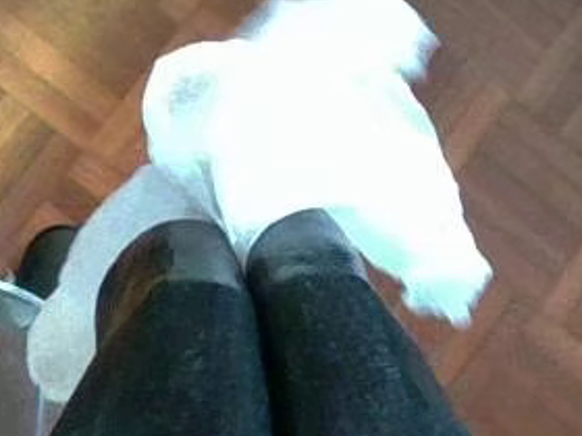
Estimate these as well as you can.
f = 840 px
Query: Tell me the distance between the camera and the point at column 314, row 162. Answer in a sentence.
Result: In this image, the depth of the point at column 314, row 162 is roughly 10.3 centimeters.
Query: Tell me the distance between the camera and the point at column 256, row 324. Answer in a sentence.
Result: In this image, the depth of the point at column 256, row 324 is roughly 6.9 centimeters.
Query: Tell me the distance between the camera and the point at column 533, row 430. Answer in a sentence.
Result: In this image, the depth of the point at column 533, row 430 is roughly 73.0 centimeters.
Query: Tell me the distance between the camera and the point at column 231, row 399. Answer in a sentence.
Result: In this image, the depth of the point at column 231, row 399 is roughly 5.7 centimeters.
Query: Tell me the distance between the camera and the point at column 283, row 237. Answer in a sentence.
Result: In this image, the depth of the point at column 283, row 237 is roughly 8.3 centimeters.
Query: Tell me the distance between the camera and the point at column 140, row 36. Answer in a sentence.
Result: In this image, the depth of the point at column 140, row 36 is roughly 65.6 centimeters.
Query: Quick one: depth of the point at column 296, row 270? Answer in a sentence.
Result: Measured from the camera, the point at column 296, row 270 is 7.4 centimeters away.
